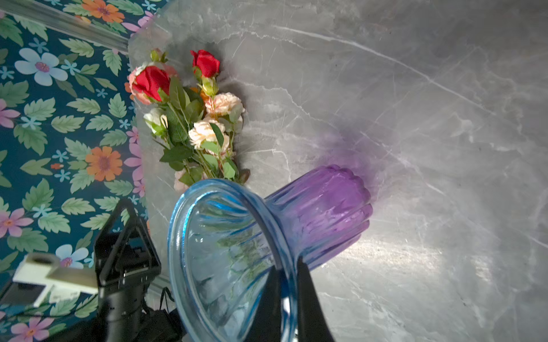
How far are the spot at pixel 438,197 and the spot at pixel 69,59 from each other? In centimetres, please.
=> 96.1 centimetres.
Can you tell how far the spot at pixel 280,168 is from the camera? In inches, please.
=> 14.1 inches.
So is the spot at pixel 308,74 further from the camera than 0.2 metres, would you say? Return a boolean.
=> True
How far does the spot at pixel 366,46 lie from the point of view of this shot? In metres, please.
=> 0.273 metres.
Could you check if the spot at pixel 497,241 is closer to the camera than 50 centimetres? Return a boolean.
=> True
